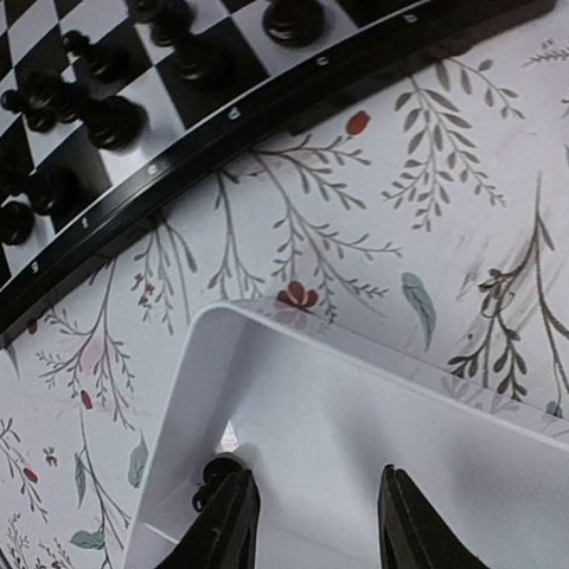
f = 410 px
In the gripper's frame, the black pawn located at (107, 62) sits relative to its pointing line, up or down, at 10.8 cm up.
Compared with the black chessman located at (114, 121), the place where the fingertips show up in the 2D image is lower.
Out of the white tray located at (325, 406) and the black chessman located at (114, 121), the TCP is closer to the white tray.
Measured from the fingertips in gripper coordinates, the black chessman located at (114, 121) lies 6.4 cm left, 8.6 cm up and 6.2 cm forward.
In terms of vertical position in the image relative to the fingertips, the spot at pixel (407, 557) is further down.
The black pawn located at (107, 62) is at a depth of 11.8 cm.
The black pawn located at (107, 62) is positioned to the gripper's left.
